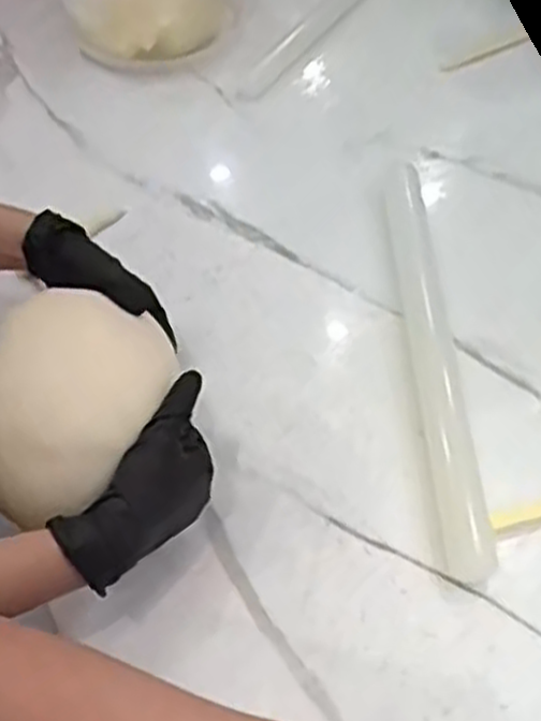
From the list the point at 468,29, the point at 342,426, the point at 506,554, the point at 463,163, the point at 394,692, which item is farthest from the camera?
the point at 468,29

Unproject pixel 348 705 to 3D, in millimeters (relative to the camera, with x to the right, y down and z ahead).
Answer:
(52, 231, 548)

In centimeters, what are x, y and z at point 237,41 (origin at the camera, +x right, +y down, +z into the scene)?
(-3.7, -34.9, 98.5)

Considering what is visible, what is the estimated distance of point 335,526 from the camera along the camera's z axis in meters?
0.64

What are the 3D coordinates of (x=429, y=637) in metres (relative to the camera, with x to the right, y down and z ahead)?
(0.112, 0.196, 0.584)

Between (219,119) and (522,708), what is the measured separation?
0.65 metres

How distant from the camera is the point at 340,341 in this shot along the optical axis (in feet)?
2.45

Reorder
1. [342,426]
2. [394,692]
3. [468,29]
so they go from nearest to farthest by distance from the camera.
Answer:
[394,692] < [342,426] < [468,29]

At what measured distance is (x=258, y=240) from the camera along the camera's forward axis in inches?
32.05

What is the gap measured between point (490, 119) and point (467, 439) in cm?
42.7

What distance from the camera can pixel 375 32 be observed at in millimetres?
1020

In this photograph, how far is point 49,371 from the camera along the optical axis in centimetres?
57.5

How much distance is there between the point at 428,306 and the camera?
29.24 inches

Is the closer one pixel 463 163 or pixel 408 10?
pixel 463 163

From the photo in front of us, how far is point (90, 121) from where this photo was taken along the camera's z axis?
0.95 meters

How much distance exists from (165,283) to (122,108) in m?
0.27

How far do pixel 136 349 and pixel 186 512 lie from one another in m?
0.12

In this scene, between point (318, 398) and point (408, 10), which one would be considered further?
point (408, 10)

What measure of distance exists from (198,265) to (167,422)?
273mm

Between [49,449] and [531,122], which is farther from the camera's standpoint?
[531,122]

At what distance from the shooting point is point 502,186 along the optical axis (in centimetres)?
89.2

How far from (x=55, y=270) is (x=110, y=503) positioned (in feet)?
0.77

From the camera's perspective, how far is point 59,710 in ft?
1.04
